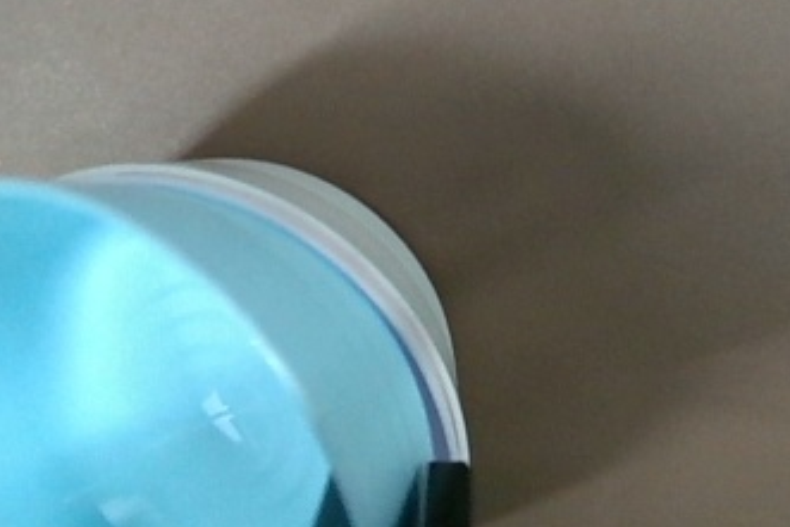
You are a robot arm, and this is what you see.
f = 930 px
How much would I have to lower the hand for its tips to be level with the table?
5.5 cm.
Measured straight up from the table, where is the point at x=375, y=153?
0.0 cm.
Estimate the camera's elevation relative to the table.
19.3 cm.
